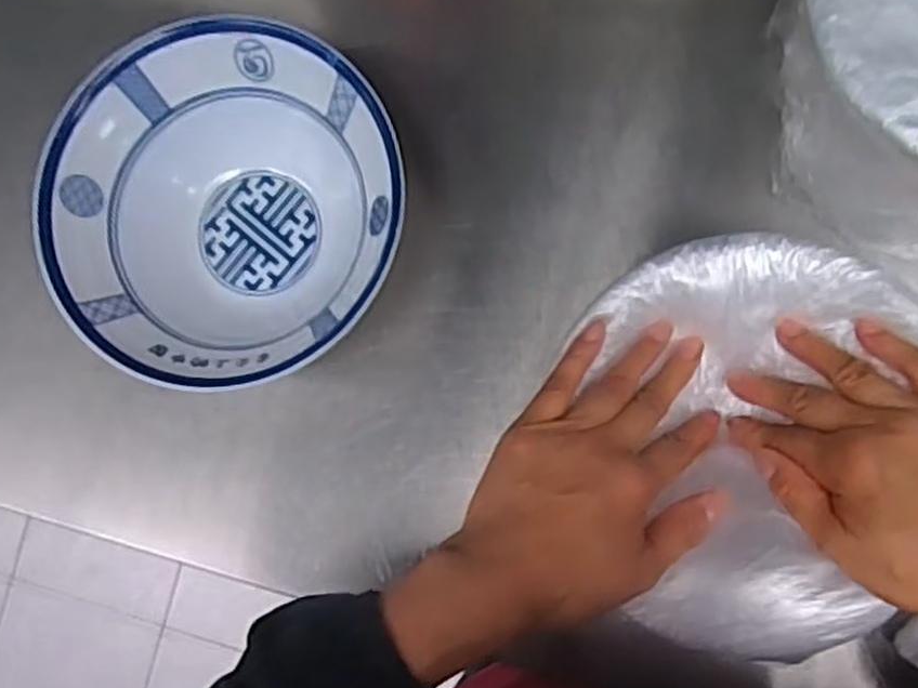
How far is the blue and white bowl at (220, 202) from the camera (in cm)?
49.5
